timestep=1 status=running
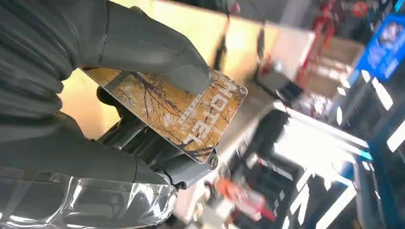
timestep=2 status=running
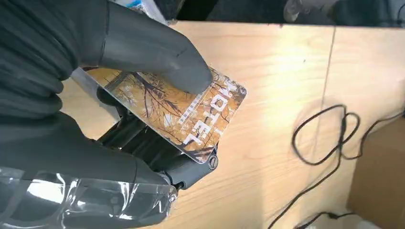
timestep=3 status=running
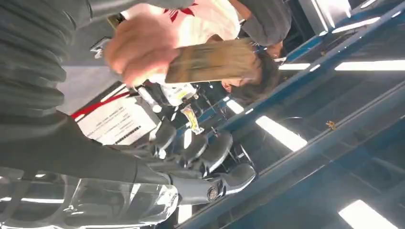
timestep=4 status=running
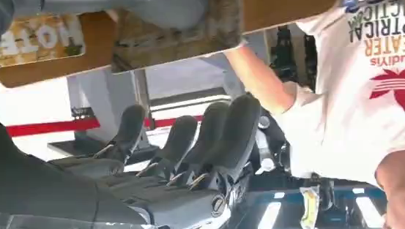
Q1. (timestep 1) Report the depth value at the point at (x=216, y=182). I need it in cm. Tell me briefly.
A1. Around 64.5 centimeters.

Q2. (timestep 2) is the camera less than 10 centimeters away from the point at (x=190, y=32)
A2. No

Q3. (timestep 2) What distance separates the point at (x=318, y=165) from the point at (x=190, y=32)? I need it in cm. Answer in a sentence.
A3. That's roughly 35.6 centimeters.

